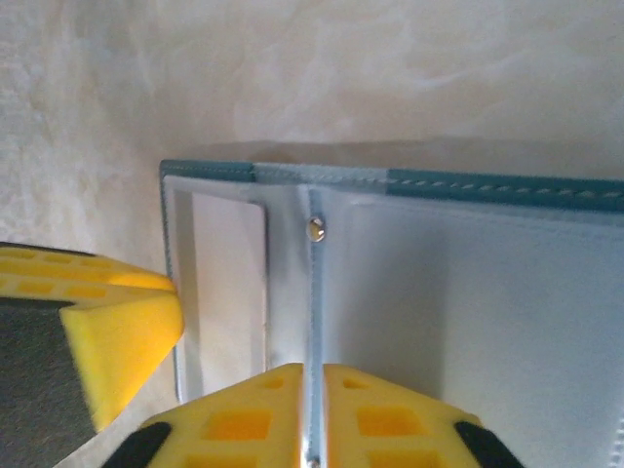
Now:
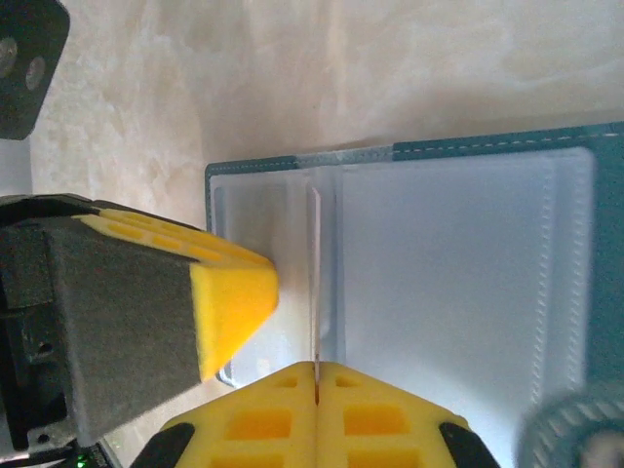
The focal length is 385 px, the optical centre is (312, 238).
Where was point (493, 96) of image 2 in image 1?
[399, 96]
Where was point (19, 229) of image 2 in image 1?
out of view
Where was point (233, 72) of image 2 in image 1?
[151, 77]
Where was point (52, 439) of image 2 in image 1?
out of view
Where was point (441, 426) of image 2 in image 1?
on the gripper
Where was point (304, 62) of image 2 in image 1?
[217, 65]
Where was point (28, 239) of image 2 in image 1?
out of view
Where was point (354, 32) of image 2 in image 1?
[262, 31]
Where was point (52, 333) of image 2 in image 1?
out of view
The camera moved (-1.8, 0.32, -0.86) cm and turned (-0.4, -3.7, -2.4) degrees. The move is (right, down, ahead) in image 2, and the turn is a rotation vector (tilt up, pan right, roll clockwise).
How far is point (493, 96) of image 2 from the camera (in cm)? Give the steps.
Match in image 1: (399, 96)
Lens distortion: small
With the camera's turn undone = (399, 96) rotated by (0.4, 3.7, 2.4) degrees = (432, 95)
Disparity in x = 432 - 493 = -61 px
Pixels from centre = 432 - 312 = 120 px
Depth = (focal length × move right - pixels from centre × move ahead) / disparity = (385 × (-1.8) - 120 × (-0.86)) / (-61) = (-693 - (-103.2)) / (-61) = -589.8 / (-61) = 9.7 cm
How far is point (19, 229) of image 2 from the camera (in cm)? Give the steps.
Match in image 1: out of view, so can't triangulate
Estimated depth ≈ 9.2 cm
